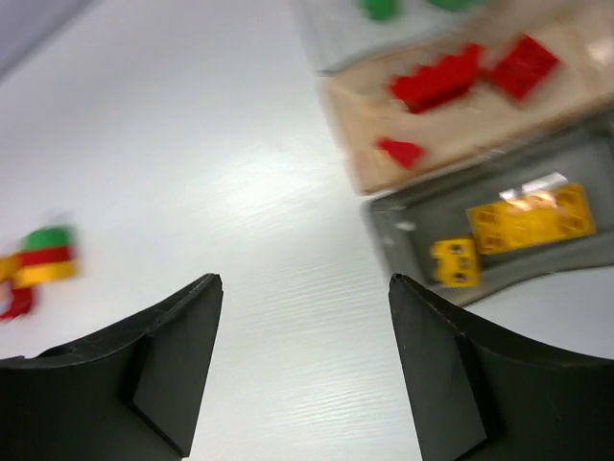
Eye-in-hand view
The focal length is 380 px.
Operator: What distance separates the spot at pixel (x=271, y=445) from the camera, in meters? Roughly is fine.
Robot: It's roughly 0.36 m from the lens.
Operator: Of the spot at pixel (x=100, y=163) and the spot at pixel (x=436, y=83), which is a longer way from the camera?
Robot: The spot at pixel (x=100, y=163) lies farther out.
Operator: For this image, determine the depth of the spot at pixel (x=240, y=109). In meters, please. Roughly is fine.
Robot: About 0.34 m.
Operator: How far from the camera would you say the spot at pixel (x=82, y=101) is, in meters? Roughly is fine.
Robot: Estimated at 0.42 m.
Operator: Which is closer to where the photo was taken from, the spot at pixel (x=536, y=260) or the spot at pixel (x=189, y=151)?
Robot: The spot at pixel (x=536, y=260), I think.
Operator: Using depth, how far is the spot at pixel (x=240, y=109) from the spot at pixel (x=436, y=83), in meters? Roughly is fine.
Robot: Looks like 0.18 m.
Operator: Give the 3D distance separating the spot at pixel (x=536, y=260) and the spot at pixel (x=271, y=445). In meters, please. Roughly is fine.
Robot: Best guess: 0.29 m.
